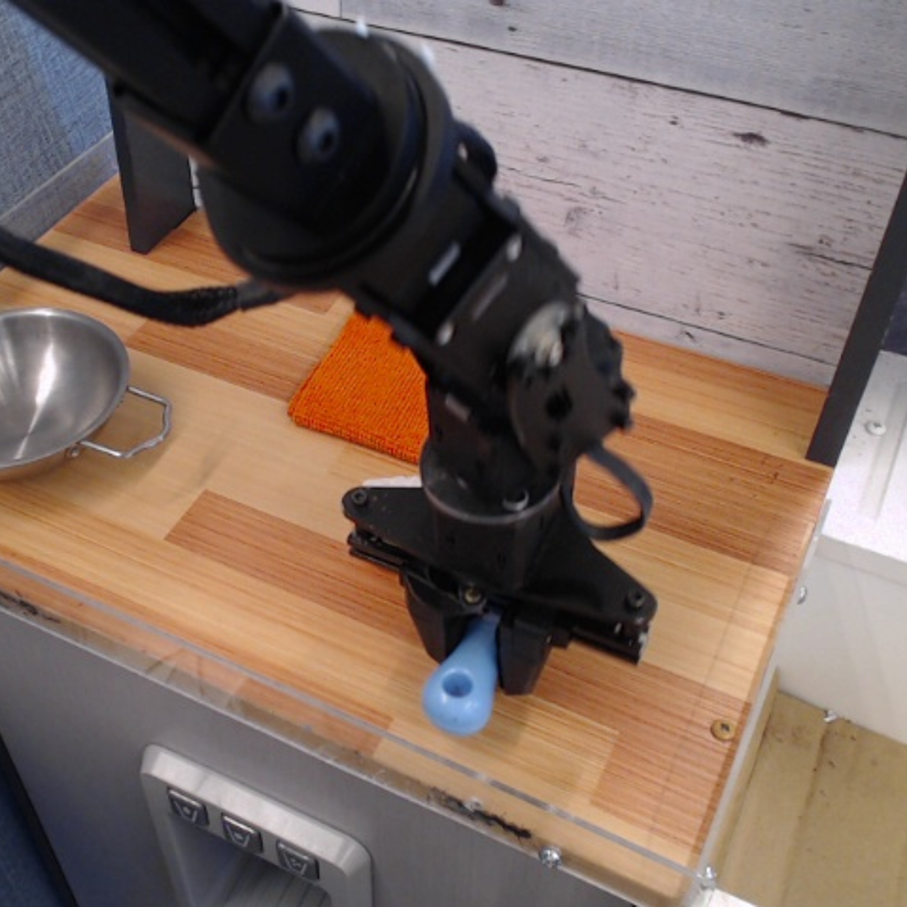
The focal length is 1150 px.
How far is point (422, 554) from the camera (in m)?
0.35
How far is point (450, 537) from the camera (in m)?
0.33
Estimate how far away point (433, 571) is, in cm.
36.5
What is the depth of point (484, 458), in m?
0.29
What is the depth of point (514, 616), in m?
0.36
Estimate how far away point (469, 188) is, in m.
0.22
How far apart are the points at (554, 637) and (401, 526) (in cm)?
5.9
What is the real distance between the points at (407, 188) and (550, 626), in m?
0.19
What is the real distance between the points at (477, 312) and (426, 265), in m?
0.02
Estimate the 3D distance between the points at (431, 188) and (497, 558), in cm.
15.9
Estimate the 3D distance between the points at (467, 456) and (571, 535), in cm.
7.1
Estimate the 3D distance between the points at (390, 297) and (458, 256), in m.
0.02
